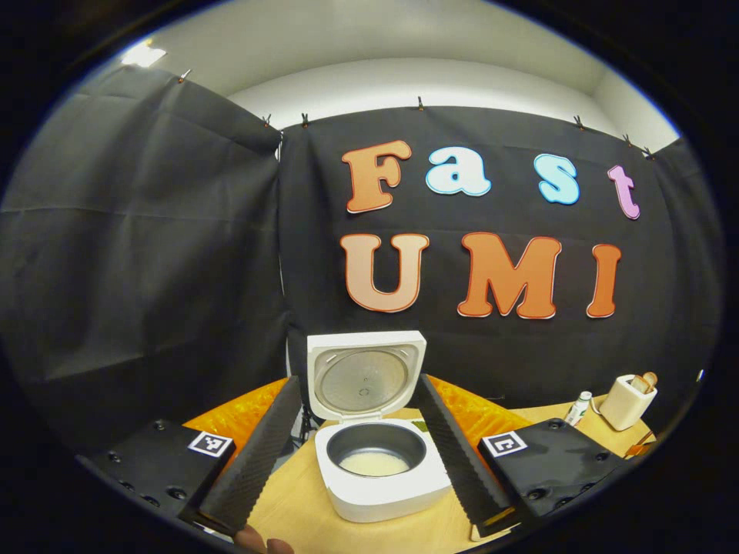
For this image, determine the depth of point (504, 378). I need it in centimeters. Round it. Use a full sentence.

The depth of point (504, 378) is 73 centimeters.

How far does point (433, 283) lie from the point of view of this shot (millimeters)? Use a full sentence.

Relative to the camera, point (433, 283) sits at a depth of 813 millimeters.

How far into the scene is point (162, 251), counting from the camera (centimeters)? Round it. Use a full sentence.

Measured from the camera, point (162, 251) is 48 centimeters away.

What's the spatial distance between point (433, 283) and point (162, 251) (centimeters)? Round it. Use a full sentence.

In the real scene, point (433, 283) and point (162, 251) are separated by 84 centimeters, point to point.

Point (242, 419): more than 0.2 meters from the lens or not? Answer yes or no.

no

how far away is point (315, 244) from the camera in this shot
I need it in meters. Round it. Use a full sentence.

The camera is separated from point (315, 244) by 0.97 meters.

